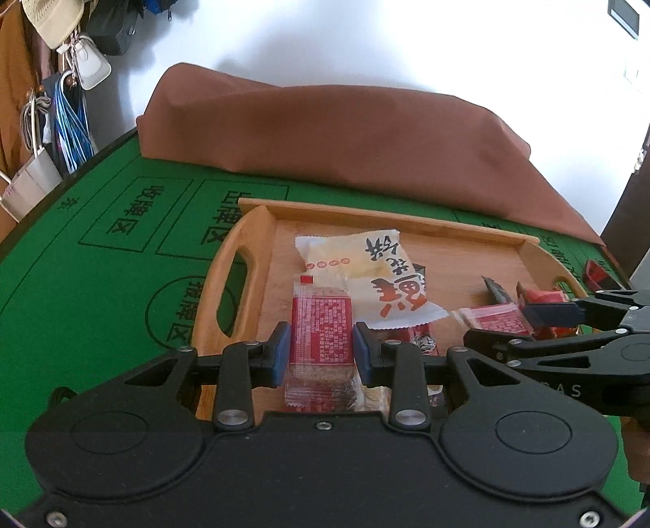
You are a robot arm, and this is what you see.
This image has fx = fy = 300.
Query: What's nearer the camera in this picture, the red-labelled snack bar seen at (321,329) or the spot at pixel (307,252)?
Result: The red-labelled snack bar seen at (321,329)
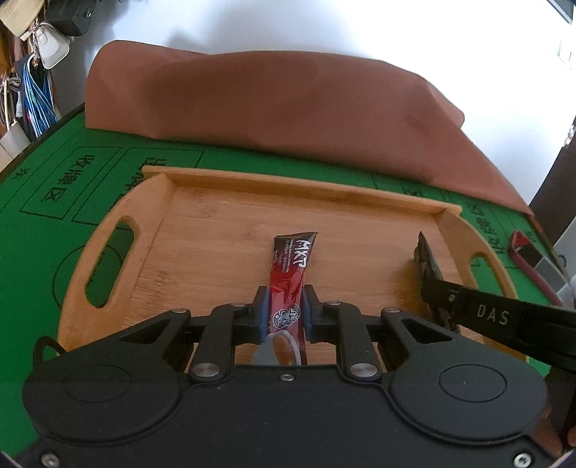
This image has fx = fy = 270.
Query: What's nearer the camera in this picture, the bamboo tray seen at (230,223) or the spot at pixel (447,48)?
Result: The bamboo tray seen at (230,223)
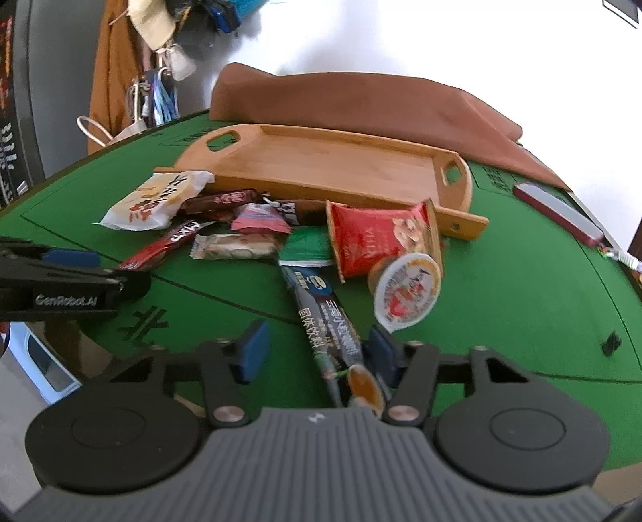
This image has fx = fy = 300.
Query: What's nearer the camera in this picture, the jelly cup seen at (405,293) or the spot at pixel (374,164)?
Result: The jelly cup seen at (405,293)
